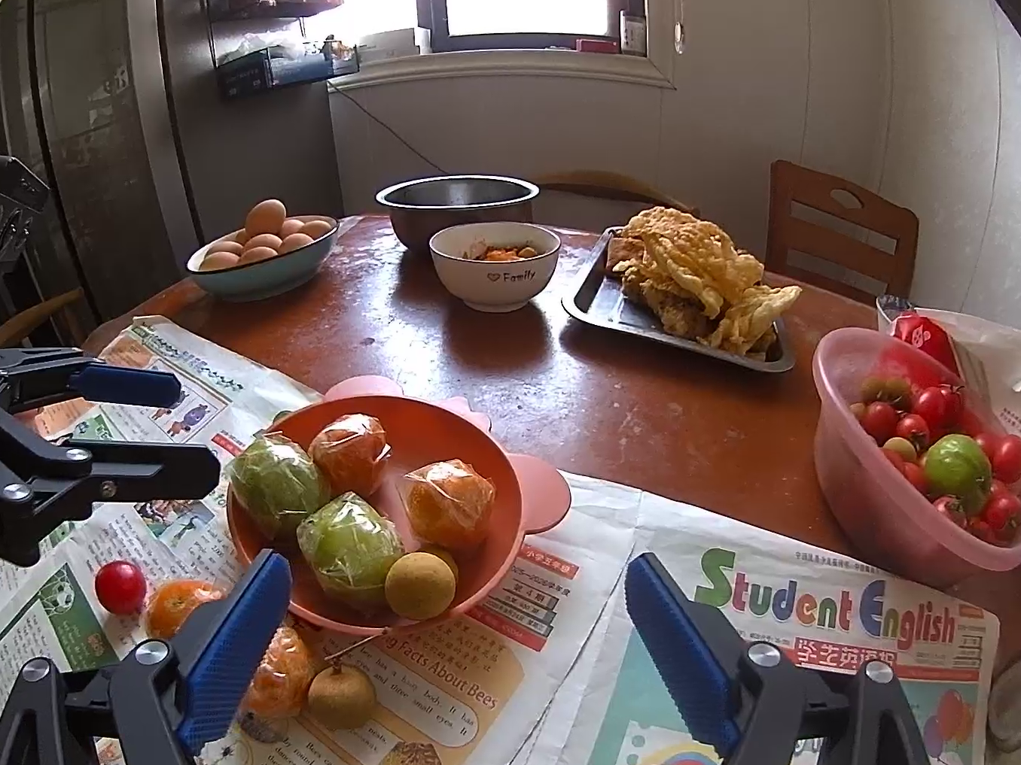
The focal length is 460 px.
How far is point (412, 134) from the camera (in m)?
1.050
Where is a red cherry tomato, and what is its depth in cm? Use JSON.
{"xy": [121, 585], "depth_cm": 18.0}
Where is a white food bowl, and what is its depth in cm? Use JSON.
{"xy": [489, 286], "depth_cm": 35.8}
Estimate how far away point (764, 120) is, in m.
0.740
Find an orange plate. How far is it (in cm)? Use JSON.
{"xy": [426, 432], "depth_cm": 26.0}
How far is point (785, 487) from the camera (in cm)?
23.1
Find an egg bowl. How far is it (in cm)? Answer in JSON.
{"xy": [259, 280], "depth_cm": 42.6}
